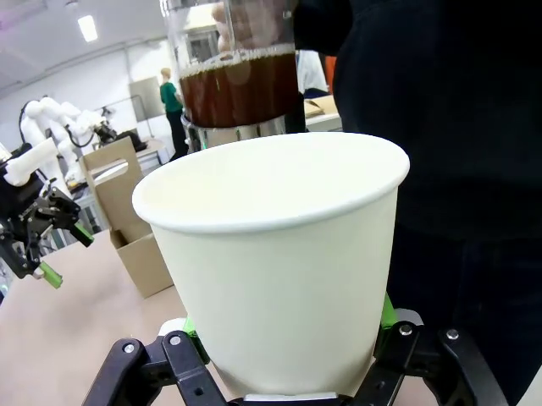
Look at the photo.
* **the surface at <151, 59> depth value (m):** 5.36
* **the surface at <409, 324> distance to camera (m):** 0.10
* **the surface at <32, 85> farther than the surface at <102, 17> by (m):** 1.27
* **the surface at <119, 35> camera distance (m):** 4.30
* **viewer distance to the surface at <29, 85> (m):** 4.33
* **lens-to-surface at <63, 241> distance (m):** 2.21
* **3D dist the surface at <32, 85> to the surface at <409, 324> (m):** 6.82
